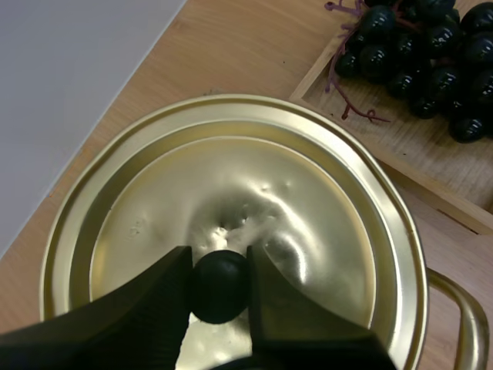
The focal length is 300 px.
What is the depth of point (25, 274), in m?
0.27
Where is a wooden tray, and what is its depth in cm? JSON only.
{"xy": [449, 173], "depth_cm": 20.4}
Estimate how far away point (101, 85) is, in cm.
28.6
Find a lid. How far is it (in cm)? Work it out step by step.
Position in the image: (235, 173)
Opposite edges: (67, 196), (419, 244)
Size in the image = sqrt((419 - 67)^2 + (244 - 196)^2) = 355 px
True size ≈ 16.3 cm
Distance from the camera = focal length * true size / size in the image = 300 * 16.3 / 355 = 13.8 cm
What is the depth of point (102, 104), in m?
0.28
